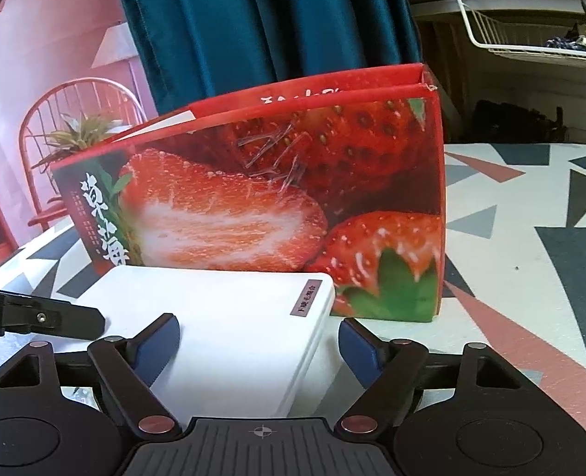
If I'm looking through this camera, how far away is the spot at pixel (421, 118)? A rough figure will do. It's about 13 cm away.
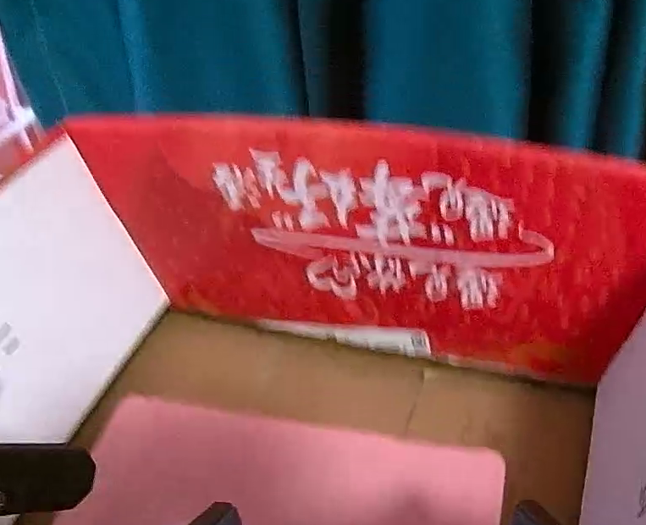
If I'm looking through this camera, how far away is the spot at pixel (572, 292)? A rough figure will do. It's about 25 cm away.
